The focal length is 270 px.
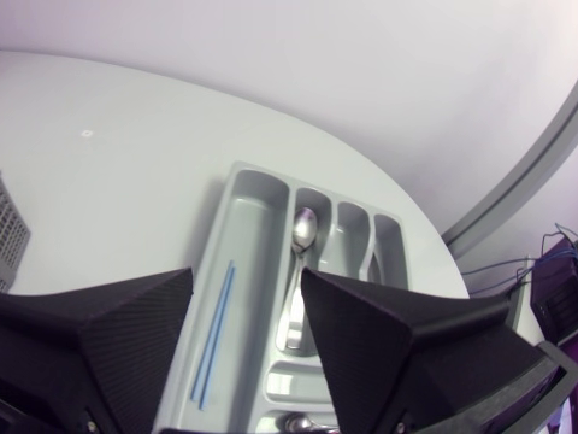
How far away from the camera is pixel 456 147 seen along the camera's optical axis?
62.0 cm

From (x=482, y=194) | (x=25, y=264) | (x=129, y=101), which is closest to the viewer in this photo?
(x=25, y=264)

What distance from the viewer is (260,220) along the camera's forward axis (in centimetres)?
39.2

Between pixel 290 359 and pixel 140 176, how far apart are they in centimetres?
32.0

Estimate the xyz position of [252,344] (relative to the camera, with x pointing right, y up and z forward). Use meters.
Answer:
(-0.036, -0.140, 0.276)

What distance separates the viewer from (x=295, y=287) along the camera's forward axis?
34.6cm

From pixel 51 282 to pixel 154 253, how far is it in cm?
14.1

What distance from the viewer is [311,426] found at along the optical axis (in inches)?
9.50

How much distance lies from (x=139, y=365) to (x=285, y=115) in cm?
60.2

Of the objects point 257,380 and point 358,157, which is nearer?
point 257,380

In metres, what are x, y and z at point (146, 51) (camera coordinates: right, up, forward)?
(-0.327, 0.395, 0.497)

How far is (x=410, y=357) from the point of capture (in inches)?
1.90

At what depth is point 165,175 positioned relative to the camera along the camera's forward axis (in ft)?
1.23

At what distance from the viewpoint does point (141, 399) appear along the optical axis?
64 mm

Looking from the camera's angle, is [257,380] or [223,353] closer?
[257,380]

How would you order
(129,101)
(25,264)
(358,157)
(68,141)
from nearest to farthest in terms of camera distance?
(25,264) < (68,141) < (129,101) < (358,157)

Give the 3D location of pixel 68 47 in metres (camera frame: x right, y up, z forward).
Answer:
(-0.587, 0.466, 0.454)

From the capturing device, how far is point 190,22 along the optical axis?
0.45 metres

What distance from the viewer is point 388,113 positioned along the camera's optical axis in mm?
588

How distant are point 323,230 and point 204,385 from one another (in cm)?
24.8

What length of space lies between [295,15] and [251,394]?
612 mm

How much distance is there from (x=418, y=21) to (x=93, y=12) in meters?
0.74

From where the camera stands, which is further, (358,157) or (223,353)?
(358,157)
